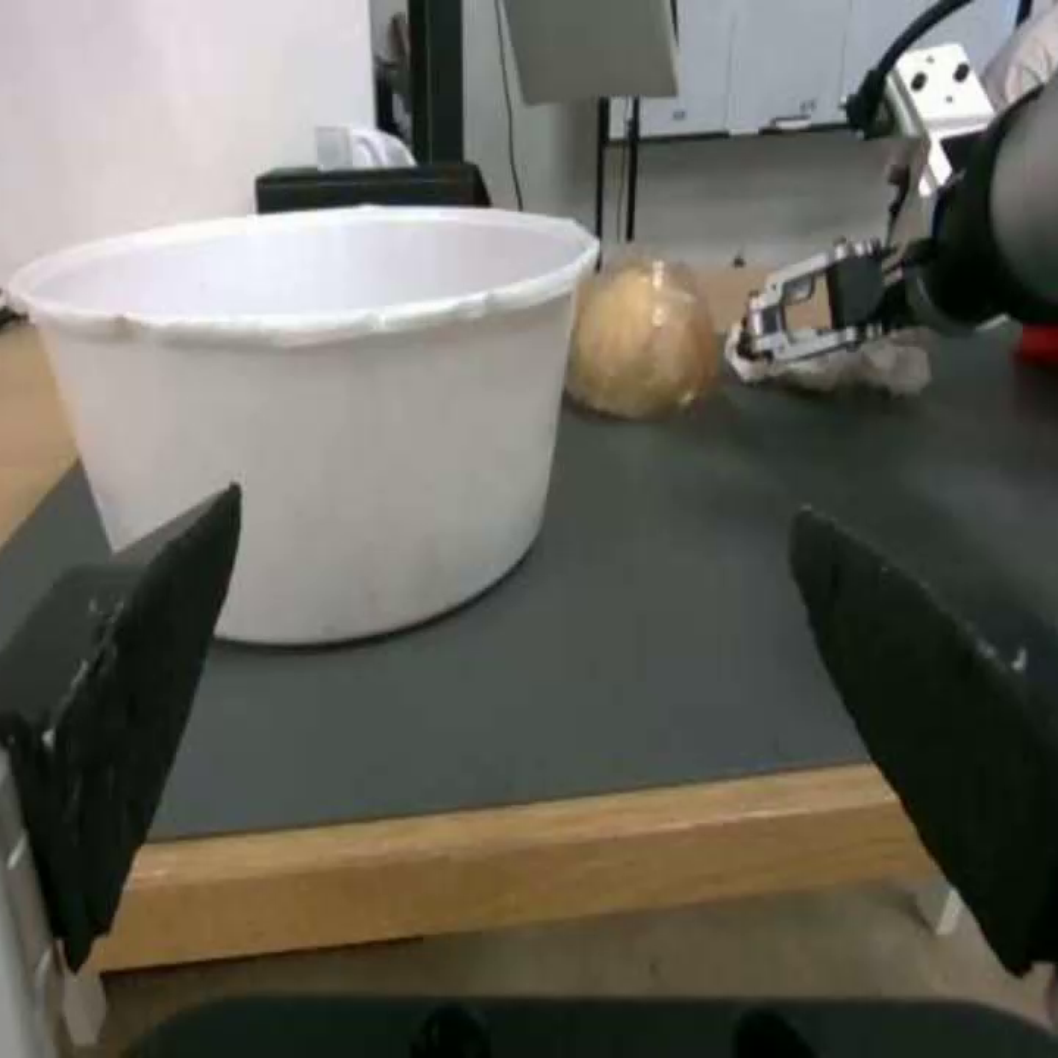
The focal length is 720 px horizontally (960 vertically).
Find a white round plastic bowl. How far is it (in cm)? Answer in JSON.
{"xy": [357, 365], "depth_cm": 19.9}
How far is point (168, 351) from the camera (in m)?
0.197
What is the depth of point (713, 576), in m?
0.272
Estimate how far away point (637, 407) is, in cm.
40.0
